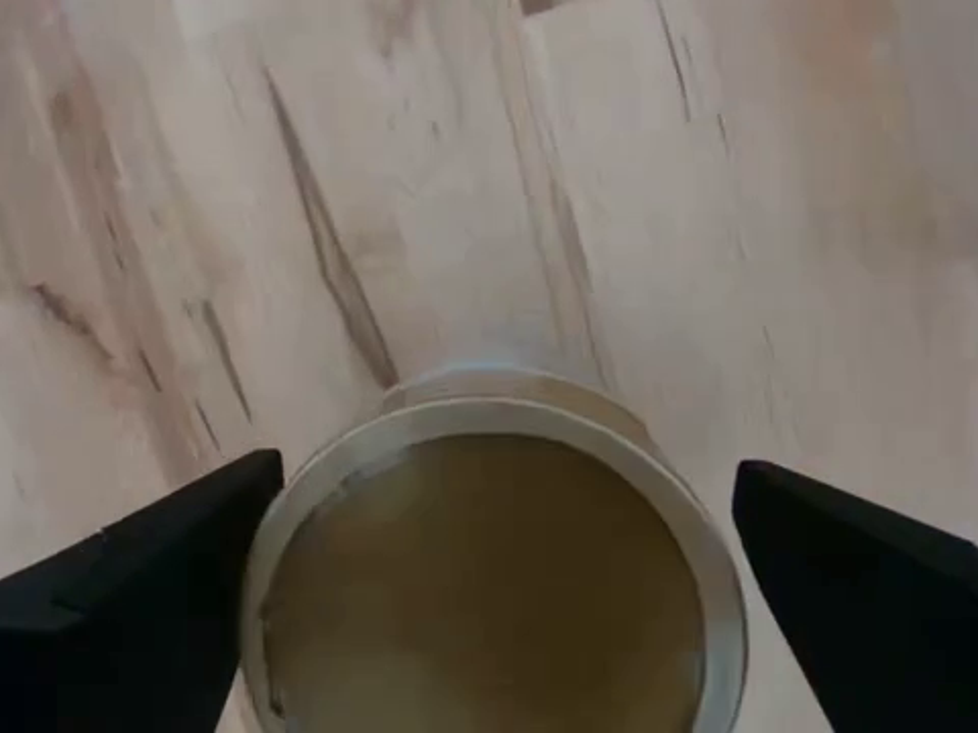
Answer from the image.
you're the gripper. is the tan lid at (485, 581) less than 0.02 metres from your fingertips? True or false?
False
